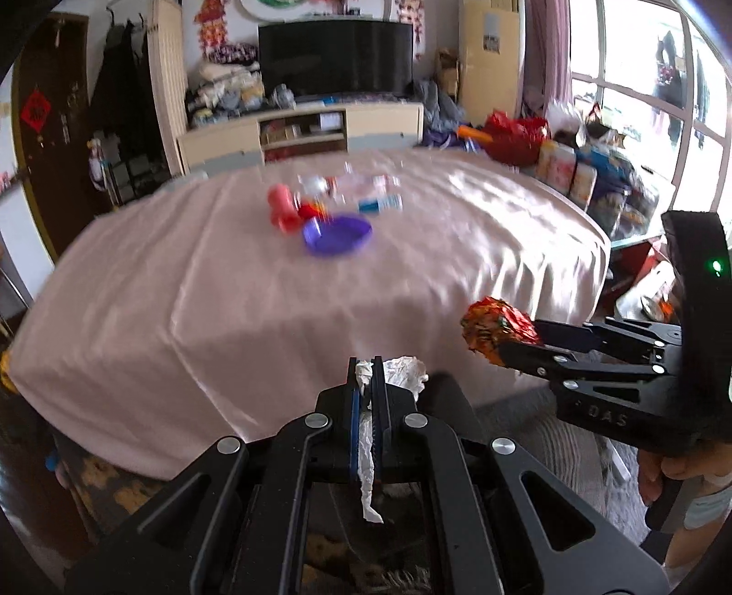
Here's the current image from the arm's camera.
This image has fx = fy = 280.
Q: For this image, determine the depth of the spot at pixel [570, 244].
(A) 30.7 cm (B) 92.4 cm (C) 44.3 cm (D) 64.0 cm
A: A
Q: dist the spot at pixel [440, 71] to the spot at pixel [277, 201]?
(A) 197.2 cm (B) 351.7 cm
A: A
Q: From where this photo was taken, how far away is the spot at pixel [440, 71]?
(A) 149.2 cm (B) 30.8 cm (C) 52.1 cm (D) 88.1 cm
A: A
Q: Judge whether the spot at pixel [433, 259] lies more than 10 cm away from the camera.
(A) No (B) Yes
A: B
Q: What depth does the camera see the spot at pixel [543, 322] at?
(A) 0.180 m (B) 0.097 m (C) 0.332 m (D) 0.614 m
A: A
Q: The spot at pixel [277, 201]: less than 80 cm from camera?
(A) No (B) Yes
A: B
